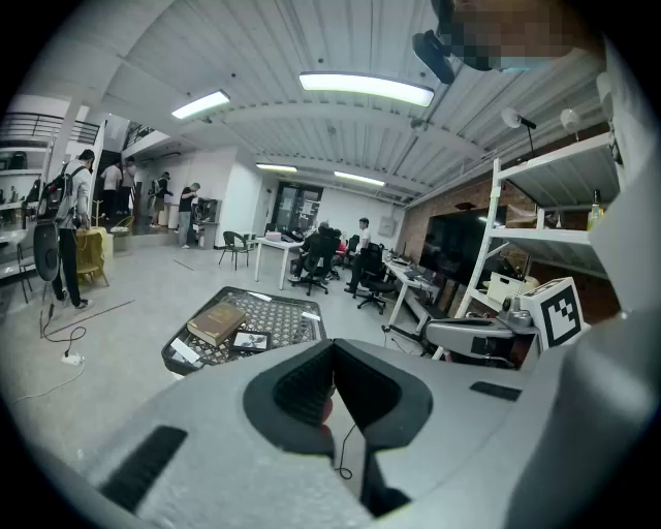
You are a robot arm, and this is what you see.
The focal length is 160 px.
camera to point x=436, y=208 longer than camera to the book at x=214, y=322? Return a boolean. true
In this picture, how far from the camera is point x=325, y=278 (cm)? It's 351.2 centimetres away.
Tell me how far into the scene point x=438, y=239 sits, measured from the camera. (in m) Looks like 1.655 metres.
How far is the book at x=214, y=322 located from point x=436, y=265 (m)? 2.040 metres
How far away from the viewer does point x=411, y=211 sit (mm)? Maybe 4248 millimetres.
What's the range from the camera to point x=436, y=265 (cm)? That's 160.8 centimetres.
